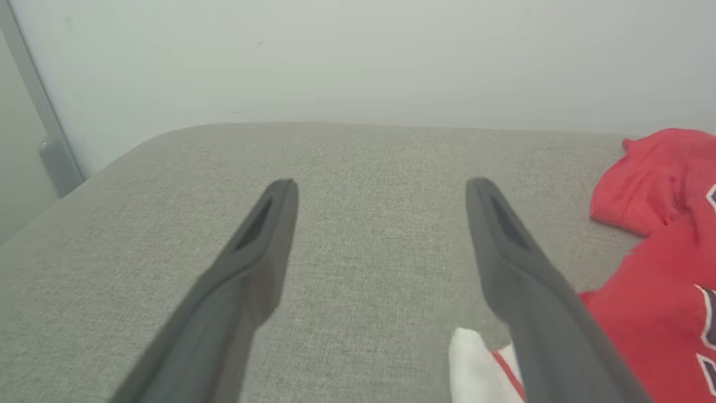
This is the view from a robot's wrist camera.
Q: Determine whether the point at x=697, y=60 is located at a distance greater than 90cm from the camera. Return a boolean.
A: false
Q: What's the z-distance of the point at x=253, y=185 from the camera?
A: 37.2cm
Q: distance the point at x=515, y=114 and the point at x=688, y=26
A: 23.9cm
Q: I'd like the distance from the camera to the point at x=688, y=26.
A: 47.7cm
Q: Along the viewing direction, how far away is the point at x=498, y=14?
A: 52.3cm
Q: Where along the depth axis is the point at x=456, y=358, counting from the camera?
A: 21.4cm
